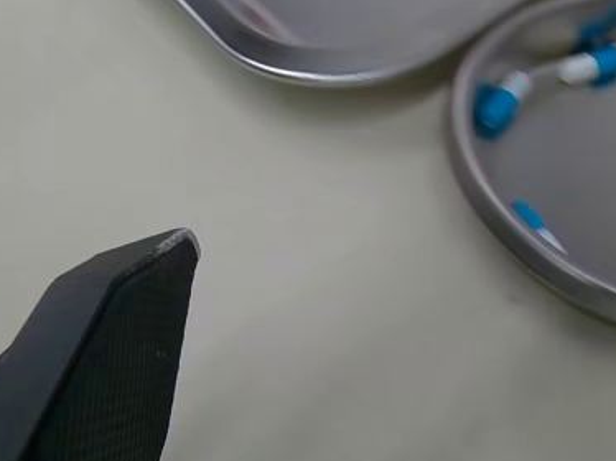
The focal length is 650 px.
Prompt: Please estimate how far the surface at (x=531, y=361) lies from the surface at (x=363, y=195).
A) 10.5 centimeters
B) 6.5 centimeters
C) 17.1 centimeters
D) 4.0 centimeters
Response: B

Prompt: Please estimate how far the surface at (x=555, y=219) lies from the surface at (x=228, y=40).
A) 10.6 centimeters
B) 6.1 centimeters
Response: A

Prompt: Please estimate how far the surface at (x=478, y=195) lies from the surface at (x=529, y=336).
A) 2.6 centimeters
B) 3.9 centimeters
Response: B

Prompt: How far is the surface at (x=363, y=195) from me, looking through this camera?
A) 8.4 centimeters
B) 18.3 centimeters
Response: B

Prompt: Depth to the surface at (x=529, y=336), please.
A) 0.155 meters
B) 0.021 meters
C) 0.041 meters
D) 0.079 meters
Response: A

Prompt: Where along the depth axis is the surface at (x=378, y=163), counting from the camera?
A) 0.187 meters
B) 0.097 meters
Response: A

